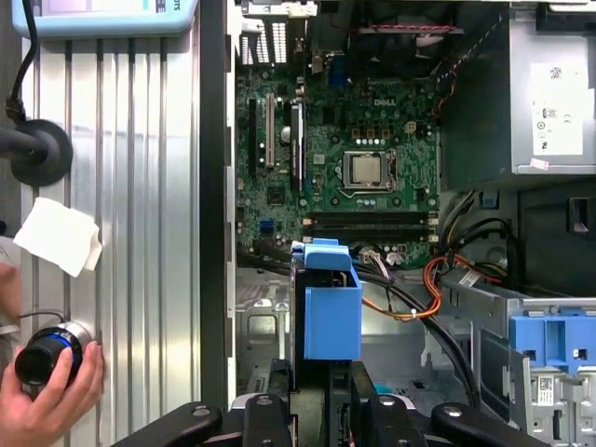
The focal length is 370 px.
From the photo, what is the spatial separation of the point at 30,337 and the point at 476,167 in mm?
551

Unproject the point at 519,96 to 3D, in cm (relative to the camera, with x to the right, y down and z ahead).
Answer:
(18.7, -11.1, 30.8)

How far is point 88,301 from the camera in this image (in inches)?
17.87

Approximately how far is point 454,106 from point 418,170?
82mm

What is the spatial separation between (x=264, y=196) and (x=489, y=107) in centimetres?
25.2

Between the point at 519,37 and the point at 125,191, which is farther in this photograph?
the point at 125,191

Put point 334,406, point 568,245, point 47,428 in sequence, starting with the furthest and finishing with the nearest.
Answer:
1. point 47,428
2. point 568,245
3. point 334,406

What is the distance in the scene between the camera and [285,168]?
0.442m

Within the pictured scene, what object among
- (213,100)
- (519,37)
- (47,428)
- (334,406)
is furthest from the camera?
(47,428)

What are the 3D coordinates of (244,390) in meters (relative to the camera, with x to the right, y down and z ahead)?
(-0.061, 0.185, 0.418)

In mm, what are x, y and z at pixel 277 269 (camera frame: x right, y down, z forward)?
(-21, 43, 379)

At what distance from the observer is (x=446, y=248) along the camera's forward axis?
0.432m

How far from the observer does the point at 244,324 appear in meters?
0.454

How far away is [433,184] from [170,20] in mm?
366

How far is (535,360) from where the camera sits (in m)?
0.293

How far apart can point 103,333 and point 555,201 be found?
0.544 meters

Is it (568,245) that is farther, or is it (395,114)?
(395,114)

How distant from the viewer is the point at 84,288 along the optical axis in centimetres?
45.4

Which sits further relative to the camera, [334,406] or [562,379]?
[562,379]

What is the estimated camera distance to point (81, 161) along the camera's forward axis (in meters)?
0.456

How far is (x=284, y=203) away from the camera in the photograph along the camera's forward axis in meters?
0.442

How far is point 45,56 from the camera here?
456 millimetres

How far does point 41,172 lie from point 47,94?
0.328ft
